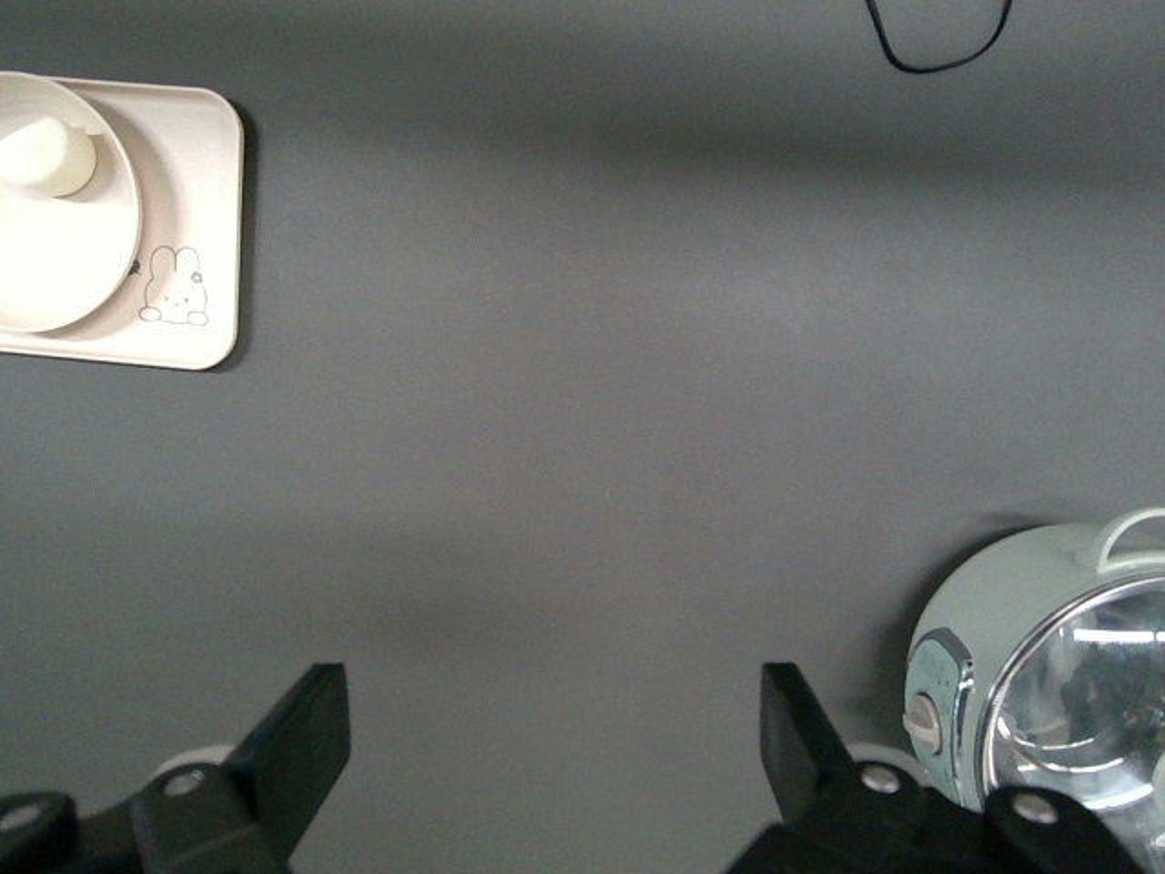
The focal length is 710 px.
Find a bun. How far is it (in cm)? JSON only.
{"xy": [44, 155], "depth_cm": 52.7}
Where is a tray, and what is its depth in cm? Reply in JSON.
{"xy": [192, 219], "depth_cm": 56.9}
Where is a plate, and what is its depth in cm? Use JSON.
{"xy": [75, 275], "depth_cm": 57.7}
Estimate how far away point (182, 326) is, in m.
0.579
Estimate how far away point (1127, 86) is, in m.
0.516
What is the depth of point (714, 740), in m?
0.594
